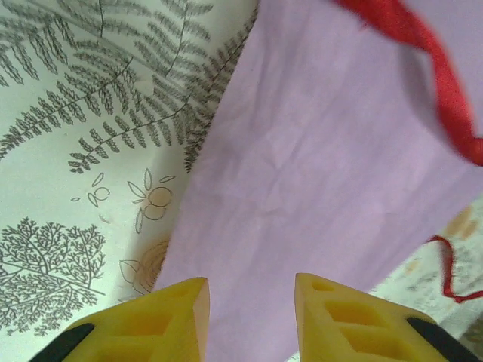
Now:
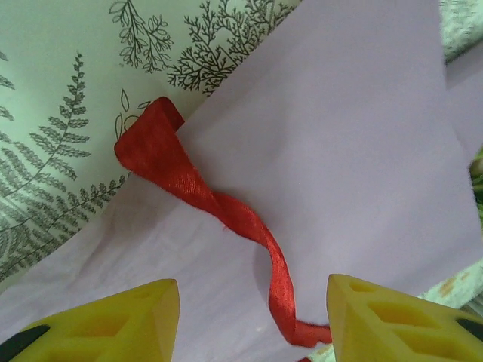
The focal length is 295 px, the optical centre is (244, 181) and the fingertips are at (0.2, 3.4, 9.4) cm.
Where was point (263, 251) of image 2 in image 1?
[411, 55]
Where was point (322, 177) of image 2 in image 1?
out of view
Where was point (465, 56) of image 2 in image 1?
out of view
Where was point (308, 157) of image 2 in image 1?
out of view
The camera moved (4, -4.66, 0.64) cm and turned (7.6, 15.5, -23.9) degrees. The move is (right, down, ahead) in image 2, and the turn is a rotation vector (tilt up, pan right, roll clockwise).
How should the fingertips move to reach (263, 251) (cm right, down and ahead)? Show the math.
Match in image 1: (411, 55)
Lens distortion: small
Without the rotation = (411, 55) rotated by (-7.6, -15.5, 23.9) degrees = (339, 161)
Disparity in y = 161 - 251 = -90 px
Pixels from centre = 161 - 181 = -20 px
Depth = (focal length * move down - pixels from centre * move ahead) / disparity = (295 * (-4.66) - (-20) * 0.64) / (-90) = (-1374.7 - (-12.8)) / (-90) = -1361.9 / (-90) = 15.1 cm
Right of the camera = (x - centre x) * depth / focal length = (263 - 244) * 15.1 / 295 = 1.0 cm
Down from the camera = (y - centre y) * depth / focal length = (251 - 181) * 15.1 / 295 = 3.6 cm
From the fingertips = (right, down, depth) - fingertips = (1.0, 3.6, 15.1) - (0.2, 3.4, 9.4) = (0.8, 0.2, 5.7) cm
Between the fingers? no
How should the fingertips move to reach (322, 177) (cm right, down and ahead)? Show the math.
Match in image 1: out of view, so can't triangulate
Estimated depth: about 14.8 cm
Right of the camera = (x - centre x) * depth / focal length = (322 - 244) * 14.8 / 295 = 3.9 cm
Down from the camera = (y - centre y) * depth / focal length = (177 - 181) * 14.8 / 295 = -0.2 cm
From the fingertips = (right, down, depth) - fingertips = (3.9, -0.2, 14.8) - (0.2, 3.4, 9.4) = (3.7, -3.6, 5.4) cm
Between the fingers? no
